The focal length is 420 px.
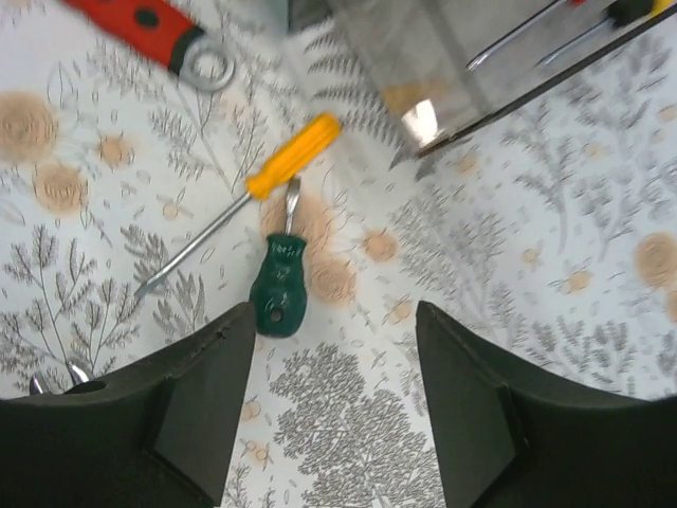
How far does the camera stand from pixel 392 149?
0.892ft

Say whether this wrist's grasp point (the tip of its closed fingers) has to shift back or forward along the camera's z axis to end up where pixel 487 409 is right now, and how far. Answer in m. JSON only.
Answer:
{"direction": "back", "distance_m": 0.071}

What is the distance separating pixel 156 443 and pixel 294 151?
0.663 ft

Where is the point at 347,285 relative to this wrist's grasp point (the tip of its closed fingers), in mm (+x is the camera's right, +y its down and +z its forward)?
(7, -2, 120)

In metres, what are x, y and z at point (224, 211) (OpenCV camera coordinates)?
(-0.071, -0.029, 0.257)

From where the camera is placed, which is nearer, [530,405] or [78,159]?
[530,405]

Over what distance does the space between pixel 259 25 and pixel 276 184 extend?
102 millimetres

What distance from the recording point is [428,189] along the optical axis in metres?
0.276

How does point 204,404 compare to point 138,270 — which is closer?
point 204,404

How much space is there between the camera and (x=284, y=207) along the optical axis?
26.3 centimetres

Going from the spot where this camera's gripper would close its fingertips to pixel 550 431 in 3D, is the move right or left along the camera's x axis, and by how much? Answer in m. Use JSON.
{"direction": "right", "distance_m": 0.030}

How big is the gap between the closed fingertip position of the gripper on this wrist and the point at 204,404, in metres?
0.064

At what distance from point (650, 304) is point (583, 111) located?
0.486 feet

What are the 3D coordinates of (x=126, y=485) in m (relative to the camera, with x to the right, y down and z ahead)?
(-0.034, 0.036, 0.065)

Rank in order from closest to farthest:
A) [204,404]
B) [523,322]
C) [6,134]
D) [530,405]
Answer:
[530,405] → [204,404] → [6,134] → [523,322]

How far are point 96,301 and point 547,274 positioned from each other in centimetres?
29.5

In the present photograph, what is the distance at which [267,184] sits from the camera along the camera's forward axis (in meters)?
0.247

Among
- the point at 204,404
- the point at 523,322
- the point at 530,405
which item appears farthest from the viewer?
the point at 523,322

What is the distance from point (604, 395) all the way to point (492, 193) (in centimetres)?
22.8

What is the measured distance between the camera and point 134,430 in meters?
0.063

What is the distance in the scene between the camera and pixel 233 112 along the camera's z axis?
0.257m

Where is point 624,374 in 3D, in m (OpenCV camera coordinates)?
(0.208, 0.084, 0.299)

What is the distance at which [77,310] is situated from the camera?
0.247 metres

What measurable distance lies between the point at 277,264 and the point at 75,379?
142mm

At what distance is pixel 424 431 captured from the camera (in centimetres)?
27.9

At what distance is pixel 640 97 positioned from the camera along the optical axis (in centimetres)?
29.6

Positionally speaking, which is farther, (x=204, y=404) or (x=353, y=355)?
(x=353, y=355)
